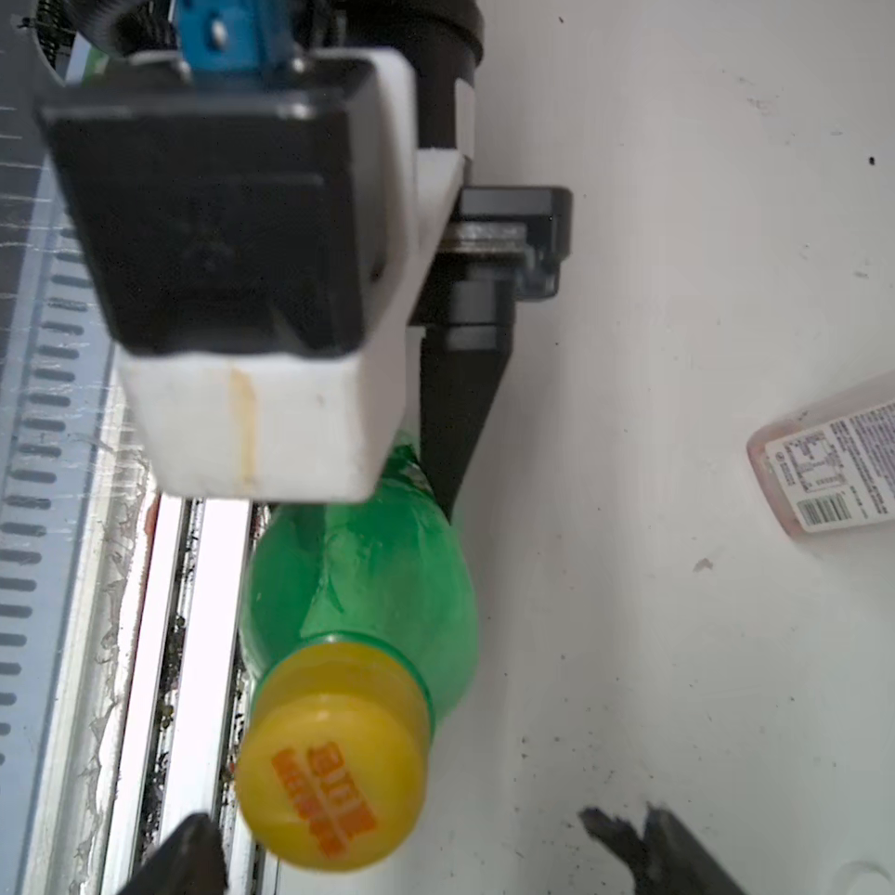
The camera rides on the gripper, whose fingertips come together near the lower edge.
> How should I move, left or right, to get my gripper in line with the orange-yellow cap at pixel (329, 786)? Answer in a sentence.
The side of the gripper that the orange-yellow cap at pixel (329, 786) is on is the left.
